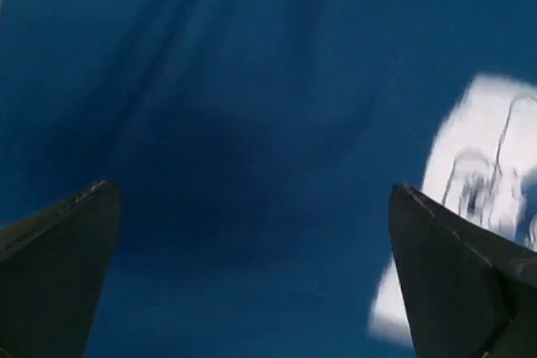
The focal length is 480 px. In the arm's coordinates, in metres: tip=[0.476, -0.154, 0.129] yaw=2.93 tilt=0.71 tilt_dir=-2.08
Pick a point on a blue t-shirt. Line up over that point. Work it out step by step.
Blue t-shirt: pixel (246, 28)
Going straight down, the gripper lands at: (209, 129)
Error right in the image ≈ 0.019 m
Error up in the image ≈ 0.051 m
Image right, in the arm's axes = (cos(yaw), sin(yaw)) = (cos(2.93), sin(2.93)) = (-0.978, 0.210)
Image up, in the arm's axes = (-sin(yaw), cos(yaw)) = (-0.210, -0.978)
Move = error right × image right + error up × image up = 0.019 × (-0.978, 0.210) + 0.051 × (-0.210, -0.978) = (-0.029, -0.046) m
Target = tip + move = (0.476, -0.154) + (-0.029, -0.046) = (0.447, -0.200) m
Distance to move = √((-0.029)² + (-0.046)²) = 0.054 m
Lined up before moving (within 0.02 m)? 0.054 ≥ 0.02, so no
